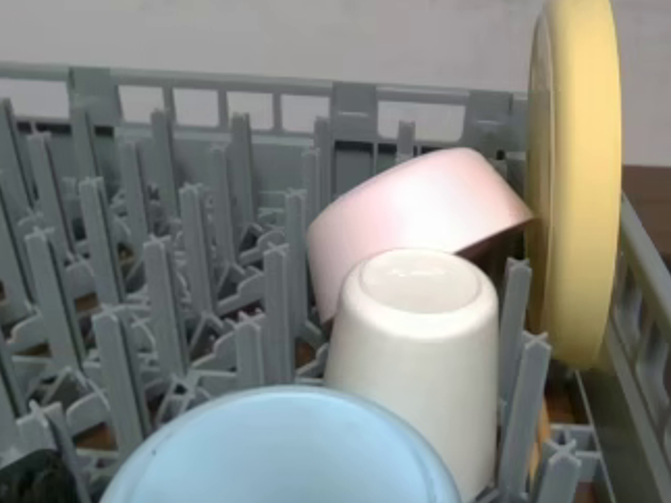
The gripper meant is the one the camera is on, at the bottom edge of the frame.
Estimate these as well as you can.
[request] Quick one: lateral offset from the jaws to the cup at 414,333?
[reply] 0.012 metres right
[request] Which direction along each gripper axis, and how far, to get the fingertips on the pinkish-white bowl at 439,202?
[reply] 0.026 metres right, 0.039 metres down and 0.206 metres forward
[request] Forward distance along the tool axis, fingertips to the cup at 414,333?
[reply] about 0.123 metres
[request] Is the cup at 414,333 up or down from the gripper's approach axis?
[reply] down
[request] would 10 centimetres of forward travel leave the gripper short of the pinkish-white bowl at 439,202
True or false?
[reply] true
